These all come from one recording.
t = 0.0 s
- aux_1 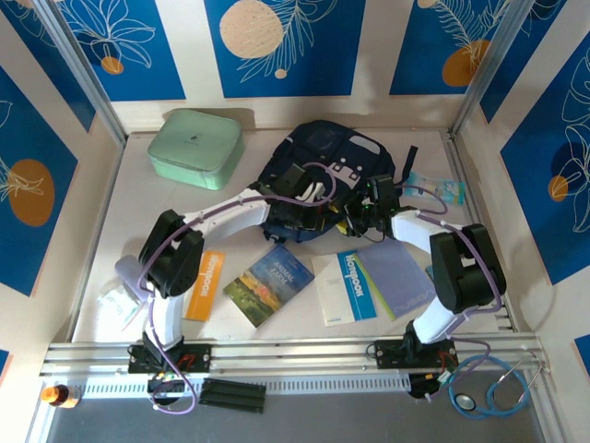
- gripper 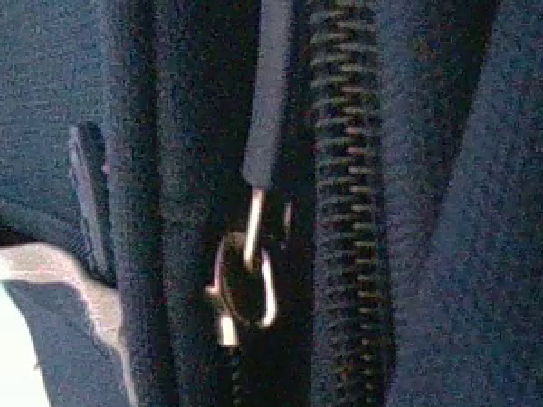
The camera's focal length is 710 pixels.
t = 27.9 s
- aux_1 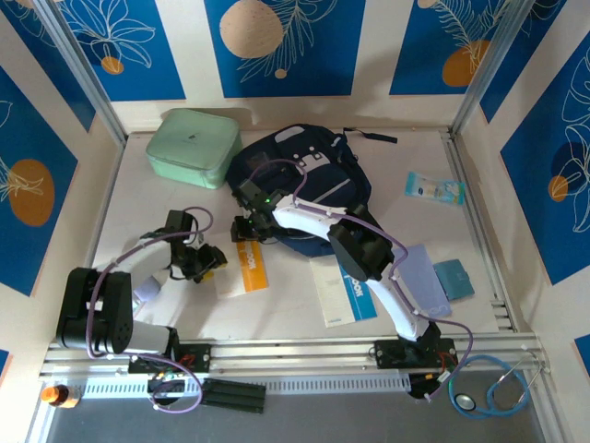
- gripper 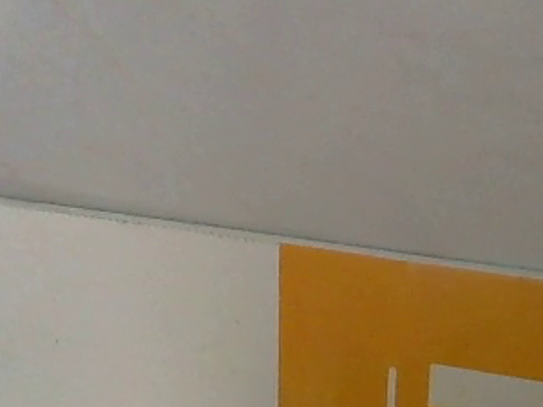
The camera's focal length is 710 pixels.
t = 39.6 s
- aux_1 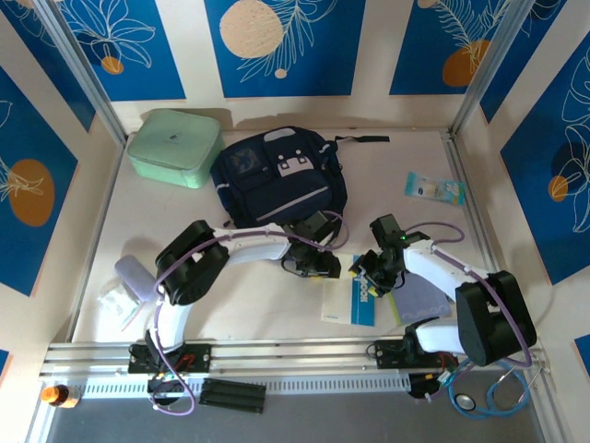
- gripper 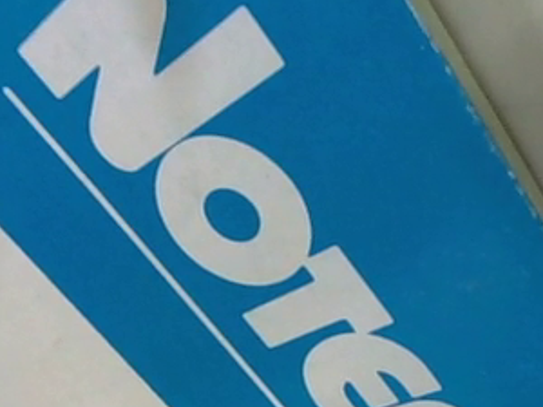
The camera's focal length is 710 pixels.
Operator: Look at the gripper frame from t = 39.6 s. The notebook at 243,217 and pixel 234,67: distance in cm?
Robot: The direct distance between the notebook at 243,217 and pixel 234,67 works out to 1.7 centimeters.
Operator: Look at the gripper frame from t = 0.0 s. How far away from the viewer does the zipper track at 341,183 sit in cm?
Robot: Seen from the camera, the zipper track at 341,183 lies at a depth of 7.6 centimeters.
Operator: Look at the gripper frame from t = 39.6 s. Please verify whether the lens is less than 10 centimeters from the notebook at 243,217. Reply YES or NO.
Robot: YES
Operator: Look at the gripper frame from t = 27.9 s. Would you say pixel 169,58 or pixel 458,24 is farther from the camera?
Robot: Measured from the camera, the farther of pixel 169,58 and pixel 458,24 is pixel 169,58.
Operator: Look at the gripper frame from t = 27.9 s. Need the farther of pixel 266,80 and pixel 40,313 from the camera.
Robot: Looking at pixel 266,80 and pixel 40,313, the one further back is pixel 40,313.
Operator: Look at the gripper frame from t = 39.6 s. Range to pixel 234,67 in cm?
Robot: In camera coordinates, pixel 234,67 has a depth of 6.8 centimeters.
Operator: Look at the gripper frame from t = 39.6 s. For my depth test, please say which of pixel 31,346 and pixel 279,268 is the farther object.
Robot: Of pixel 31,346 and pixel 279,268, the one with the larger depth is pixel 31,346.
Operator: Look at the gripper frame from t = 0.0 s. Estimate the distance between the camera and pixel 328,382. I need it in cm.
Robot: As far as I can tell, pixel 328,382 is 7.9 centimeters from the camera.
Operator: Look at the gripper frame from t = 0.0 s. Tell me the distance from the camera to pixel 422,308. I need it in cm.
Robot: The scene depth at pixel 422,308 is 6.6 centimeters.
